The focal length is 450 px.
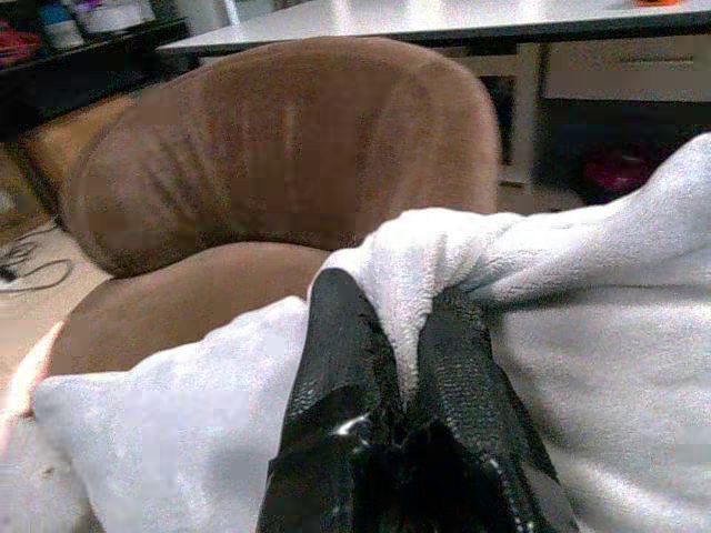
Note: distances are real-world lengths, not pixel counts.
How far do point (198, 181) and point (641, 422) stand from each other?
0.93m

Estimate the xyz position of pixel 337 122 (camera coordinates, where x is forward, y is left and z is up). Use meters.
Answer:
(0.778, 0.030, 0.240)

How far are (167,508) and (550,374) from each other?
95 mm

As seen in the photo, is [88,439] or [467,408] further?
[88,439]

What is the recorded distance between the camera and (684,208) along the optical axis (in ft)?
0.23

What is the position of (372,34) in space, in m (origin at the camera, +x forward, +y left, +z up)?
(0.843, -0.034, 0.426)

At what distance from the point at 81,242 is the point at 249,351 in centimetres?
89.0

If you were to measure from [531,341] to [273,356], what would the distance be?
6.3 cm

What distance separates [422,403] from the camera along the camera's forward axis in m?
0.06

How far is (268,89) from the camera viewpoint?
84.9 centimetres

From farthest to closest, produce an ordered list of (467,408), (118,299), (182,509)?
1. (118,299)
2. (182,509)
3. (467,408)

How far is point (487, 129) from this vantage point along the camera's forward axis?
22.73 inches

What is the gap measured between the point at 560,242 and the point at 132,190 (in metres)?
0.93

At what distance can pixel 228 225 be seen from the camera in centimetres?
95.2

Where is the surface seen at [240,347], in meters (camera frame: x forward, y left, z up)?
(0.125, 0.032, -0.024)

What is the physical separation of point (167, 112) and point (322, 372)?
0.95 m

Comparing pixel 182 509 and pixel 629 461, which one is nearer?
pixel 629 461

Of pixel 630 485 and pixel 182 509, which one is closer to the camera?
pixel 630 485

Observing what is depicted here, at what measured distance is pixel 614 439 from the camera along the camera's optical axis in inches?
3.05

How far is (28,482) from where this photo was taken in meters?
0.65

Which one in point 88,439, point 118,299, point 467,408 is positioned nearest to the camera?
point 467,408

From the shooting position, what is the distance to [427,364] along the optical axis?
65mm

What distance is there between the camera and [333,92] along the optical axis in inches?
30.80
